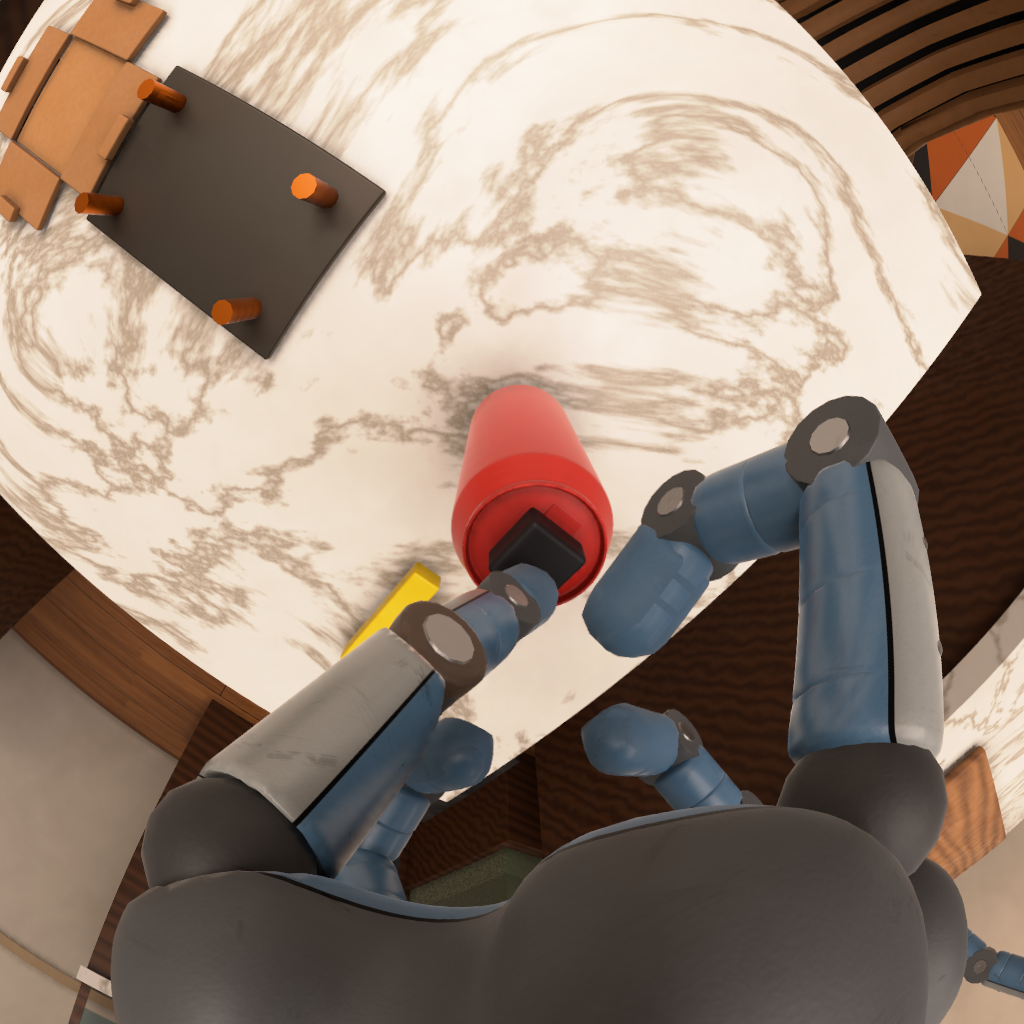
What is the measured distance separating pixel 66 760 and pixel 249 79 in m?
2.594

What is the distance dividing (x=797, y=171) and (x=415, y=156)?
267 mm

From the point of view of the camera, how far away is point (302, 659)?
0.425 metres

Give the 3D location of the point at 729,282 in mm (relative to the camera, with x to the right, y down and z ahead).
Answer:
(150, -158, 295)

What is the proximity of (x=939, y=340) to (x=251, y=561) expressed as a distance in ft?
2.072

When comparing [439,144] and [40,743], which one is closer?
[439,144]

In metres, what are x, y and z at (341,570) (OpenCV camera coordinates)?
(-0.138, 0.047, 0.384)

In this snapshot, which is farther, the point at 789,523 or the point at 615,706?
the point at 615,706

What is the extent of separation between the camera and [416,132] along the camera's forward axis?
0.249 metres

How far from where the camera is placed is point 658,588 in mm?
103

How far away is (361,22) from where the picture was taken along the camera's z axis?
0.679 ft

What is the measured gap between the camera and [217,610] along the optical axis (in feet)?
1.315

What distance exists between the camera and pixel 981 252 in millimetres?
948

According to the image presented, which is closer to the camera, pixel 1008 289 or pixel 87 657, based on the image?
pixel 1008 289

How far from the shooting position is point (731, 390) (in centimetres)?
32.8

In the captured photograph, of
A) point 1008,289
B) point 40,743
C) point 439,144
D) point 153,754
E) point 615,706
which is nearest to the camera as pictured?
point 615,706

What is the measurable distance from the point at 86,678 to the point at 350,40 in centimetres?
262.4

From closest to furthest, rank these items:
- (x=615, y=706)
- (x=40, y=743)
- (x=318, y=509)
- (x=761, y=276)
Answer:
(x=615, y=706)
(x=761, y=276)
(x=318, y=509)
(x=40, y=743)

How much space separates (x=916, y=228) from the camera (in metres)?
0.264

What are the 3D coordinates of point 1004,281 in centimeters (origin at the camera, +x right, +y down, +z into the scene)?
(129.3, -60.5, 73.5)

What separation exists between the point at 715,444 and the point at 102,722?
8.957 ft

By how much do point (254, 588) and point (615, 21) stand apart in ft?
1.723

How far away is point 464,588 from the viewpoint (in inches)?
15.46
